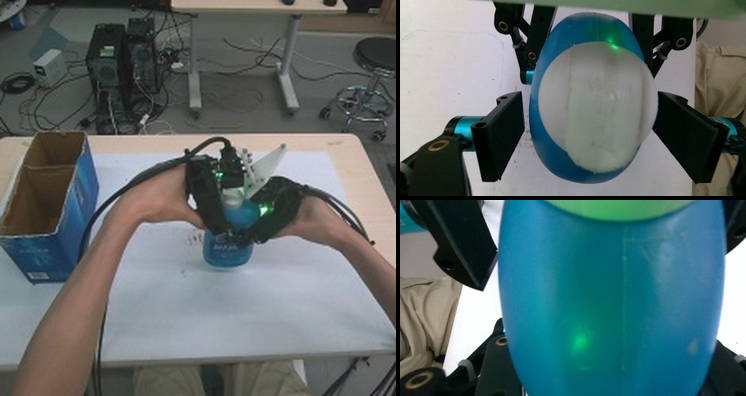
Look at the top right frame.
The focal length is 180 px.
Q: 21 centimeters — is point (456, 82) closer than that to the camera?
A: No
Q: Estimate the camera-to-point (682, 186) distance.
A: Estimated at 25.6 centimeters.
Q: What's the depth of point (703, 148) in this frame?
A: 6.8 centimeters or so.
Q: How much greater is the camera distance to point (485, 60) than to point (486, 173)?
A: Point (485, 60) is farther by 21.2 centimeters.
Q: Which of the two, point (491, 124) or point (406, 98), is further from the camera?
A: That would be point (406, 98).
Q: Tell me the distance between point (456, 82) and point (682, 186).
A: Roughly 38.0 centimeters.
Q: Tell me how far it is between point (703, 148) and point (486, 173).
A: It comes to 8.7 centimeters.
